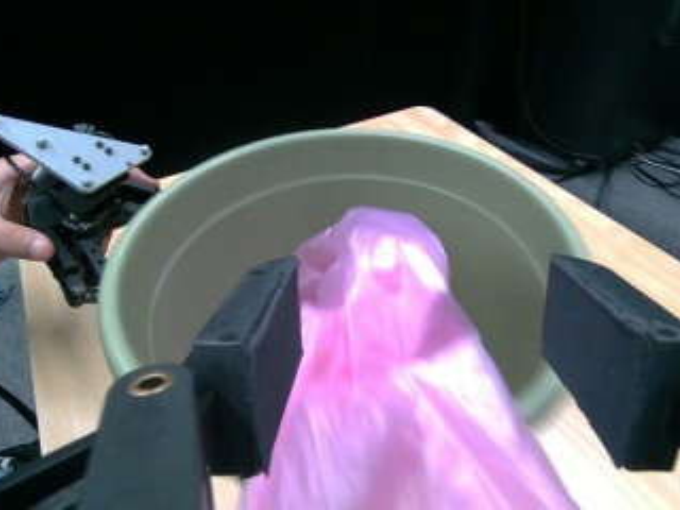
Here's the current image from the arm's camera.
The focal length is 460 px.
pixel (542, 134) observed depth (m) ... 1.7
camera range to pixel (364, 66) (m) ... 1.5
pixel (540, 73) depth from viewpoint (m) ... 1.6
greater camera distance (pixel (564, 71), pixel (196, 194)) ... pixel (564, 71)
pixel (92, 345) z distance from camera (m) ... 0.4
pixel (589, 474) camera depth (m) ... 0.3
